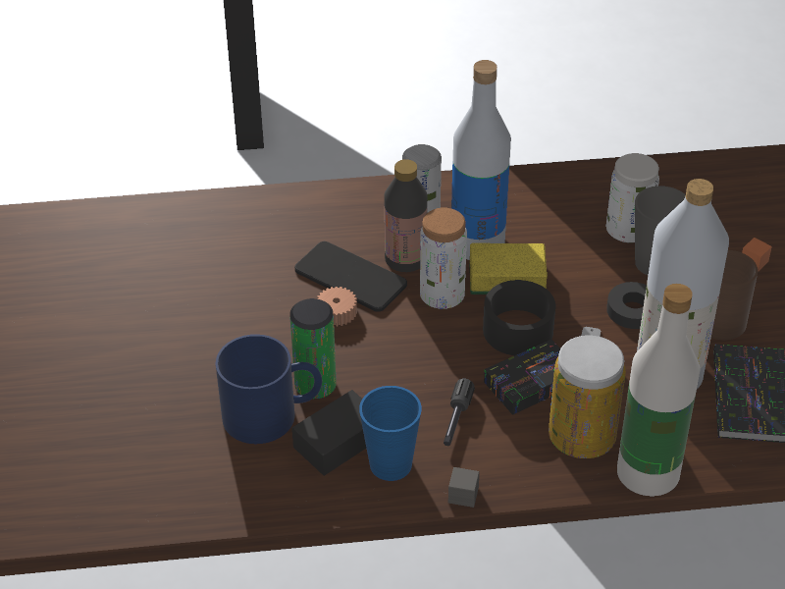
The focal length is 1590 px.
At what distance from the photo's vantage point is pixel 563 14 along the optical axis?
375.8 cm

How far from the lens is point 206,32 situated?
3.710m

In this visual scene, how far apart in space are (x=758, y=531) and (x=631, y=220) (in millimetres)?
750

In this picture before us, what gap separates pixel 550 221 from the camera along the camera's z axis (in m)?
2.254

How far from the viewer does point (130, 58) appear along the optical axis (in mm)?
3639

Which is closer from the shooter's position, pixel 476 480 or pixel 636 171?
pixel 476 480

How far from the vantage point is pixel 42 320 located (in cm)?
211.6

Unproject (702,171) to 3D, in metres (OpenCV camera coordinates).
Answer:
(0.454, -0.181, 2.332)

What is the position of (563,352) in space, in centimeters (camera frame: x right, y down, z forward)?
(20.2, 6.9, 187.5)

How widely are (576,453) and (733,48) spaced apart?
1967 millimetres

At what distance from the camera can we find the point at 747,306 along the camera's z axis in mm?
2055

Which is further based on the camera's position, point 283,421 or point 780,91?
point 780,91

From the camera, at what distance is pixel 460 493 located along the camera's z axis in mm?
1874

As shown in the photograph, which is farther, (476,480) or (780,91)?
(780,91)

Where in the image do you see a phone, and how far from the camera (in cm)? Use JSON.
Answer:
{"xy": [351, 275], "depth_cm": 216.4}

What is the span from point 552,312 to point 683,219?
0.892 ft

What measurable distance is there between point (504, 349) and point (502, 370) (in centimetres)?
5.8

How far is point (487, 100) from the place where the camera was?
2.032 m
